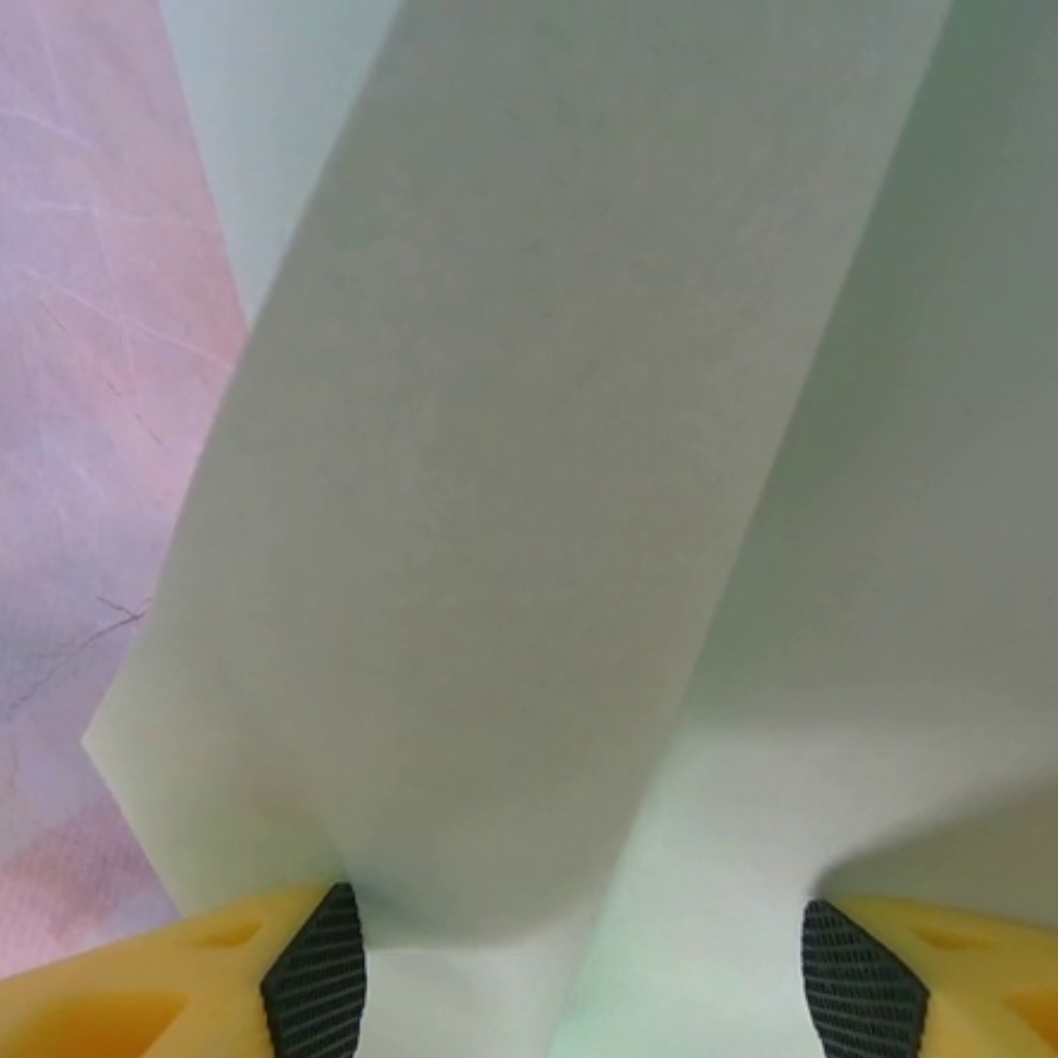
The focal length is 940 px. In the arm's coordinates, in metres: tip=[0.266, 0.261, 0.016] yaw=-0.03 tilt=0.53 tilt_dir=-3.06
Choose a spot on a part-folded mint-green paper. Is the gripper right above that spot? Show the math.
Part-folded mint-green paper: pixel (542, 480)
Going straight down, the gripper lands at: (621, 889)
Offset right in the picture ≈ -0.004 m
Offset up in the picture ≈ 0.048 m
Picture right, in the arm's axes = (cos(yaw), sin(yaw)) = (cos(-0.03), sin(-0.03)) = (1.000, -0.030)
Picture up, in the arm's axes = (-sin(yaw), cos(yaw)) = (0.030, 1.000)
Move = offset right · picture right + offset up · picture up = -0.004 · (1.000, -0.030) + 0.048 · (0.030, 1.000) = (-0.003, 0.048) m
Goal = tip + move = (0.266, 0.261) + (-0.003, 0.048) = (0.263, 0.309) m
Distance to move = √((-0.003)² + 0.048²) = 0.048 m
Lined up (within 0.02 m)? 0.048 ≥ 0.02, so no
